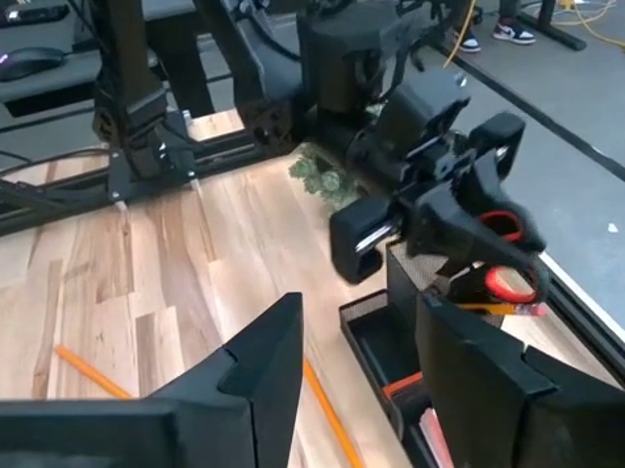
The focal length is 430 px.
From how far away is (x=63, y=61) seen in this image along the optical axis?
840 millimetres

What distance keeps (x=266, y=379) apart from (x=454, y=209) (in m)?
0.249

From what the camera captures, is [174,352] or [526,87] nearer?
[174,352]

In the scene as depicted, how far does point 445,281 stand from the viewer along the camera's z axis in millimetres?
332

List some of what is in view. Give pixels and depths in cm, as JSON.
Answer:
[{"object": "organizer", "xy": [376, 331], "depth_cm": 41.0}, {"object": "scissors", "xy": [500, 287], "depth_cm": 30.0}]

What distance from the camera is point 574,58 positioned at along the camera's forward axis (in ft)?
8.160

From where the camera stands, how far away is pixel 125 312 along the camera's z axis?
477 mm

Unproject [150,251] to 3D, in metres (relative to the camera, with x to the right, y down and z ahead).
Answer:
(-0.203, 0.022, 0.540)

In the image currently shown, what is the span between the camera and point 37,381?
1.401 feet

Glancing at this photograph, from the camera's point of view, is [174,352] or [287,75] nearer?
[287,75]

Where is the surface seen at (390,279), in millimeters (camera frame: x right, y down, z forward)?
(72, 42, 393)

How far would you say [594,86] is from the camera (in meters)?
2.261

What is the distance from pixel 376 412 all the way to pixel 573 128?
2.145 meters

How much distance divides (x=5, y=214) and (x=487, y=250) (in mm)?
636

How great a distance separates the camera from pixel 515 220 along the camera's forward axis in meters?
0.284

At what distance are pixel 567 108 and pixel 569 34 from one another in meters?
0.855

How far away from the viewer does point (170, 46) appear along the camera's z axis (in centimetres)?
82.5

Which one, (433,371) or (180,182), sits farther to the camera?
(180,182)
